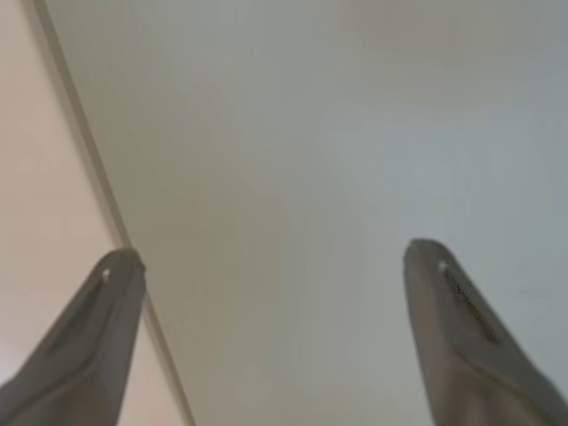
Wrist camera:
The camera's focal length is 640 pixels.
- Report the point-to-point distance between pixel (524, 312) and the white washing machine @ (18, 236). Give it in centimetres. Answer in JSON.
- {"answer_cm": 35.2}
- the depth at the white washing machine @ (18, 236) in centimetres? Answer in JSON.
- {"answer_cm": 43.4}
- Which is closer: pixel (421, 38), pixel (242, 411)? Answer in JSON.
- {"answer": "pixel (421, 38)"}
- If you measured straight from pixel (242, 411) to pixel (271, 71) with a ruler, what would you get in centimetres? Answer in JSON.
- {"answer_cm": 29.3}
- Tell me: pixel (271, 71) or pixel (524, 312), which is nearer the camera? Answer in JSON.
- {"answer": "pixel (271, 71)"}
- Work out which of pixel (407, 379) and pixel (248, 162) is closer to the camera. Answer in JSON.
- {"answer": "pixel (248, 162)"}
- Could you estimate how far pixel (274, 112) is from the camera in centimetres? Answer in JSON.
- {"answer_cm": 37.0}
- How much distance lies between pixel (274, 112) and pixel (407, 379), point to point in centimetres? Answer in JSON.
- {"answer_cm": 24.2}
